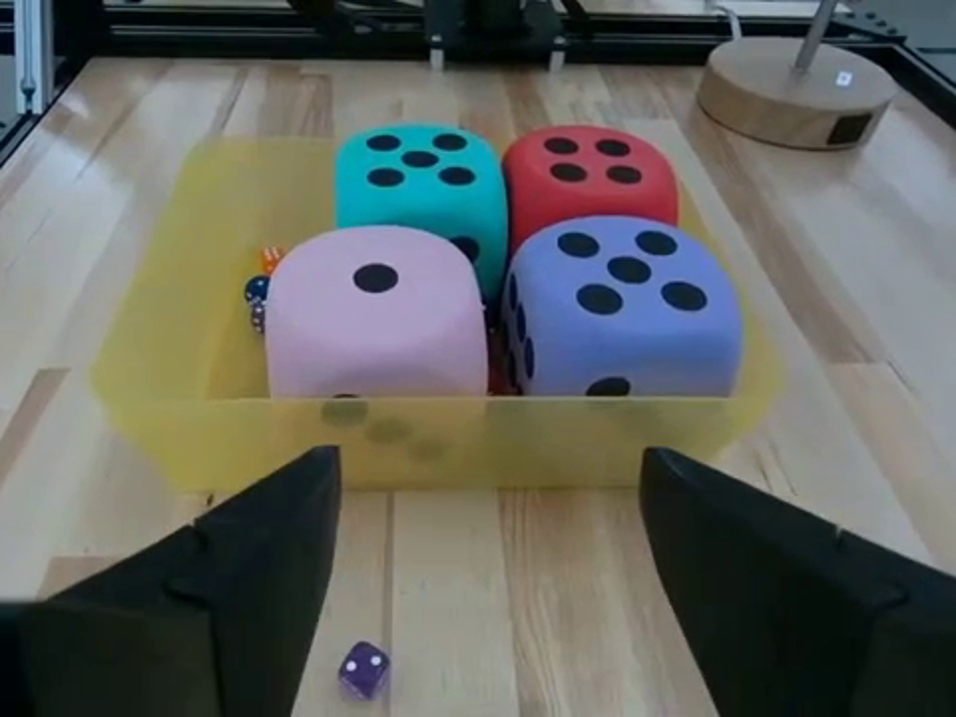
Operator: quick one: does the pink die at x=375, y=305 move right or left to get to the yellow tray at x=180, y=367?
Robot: Left.
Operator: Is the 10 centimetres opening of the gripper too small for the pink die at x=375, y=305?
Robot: No.
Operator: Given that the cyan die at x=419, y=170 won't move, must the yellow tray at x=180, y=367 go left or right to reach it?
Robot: Right.
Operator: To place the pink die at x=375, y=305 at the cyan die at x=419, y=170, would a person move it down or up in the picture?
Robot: Up.
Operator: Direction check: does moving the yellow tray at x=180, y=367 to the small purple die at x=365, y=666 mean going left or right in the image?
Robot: Right.
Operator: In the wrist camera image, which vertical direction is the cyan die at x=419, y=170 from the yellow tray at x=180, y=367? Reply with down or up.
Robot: Up.
